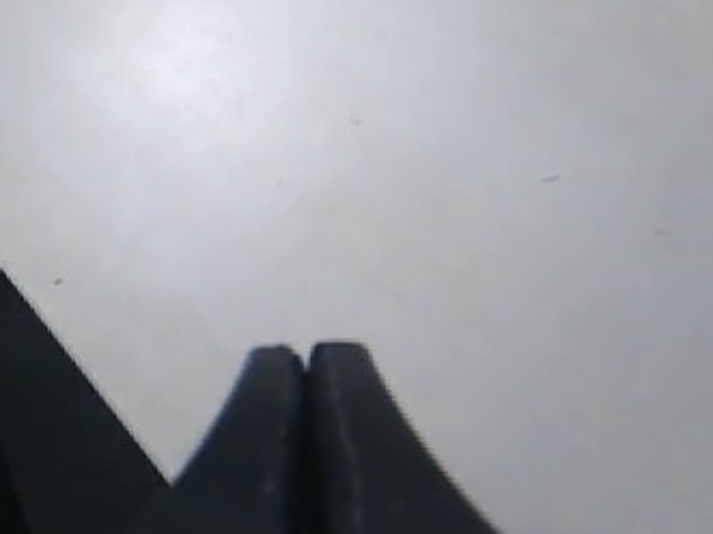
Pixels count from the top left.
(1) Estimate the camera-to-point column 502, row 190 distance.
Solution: ~37.4 cm
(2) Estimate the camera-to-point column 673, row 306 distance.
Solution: ~34.0 cm
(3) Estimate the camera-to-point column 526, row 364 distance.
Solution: ~35.0 cm
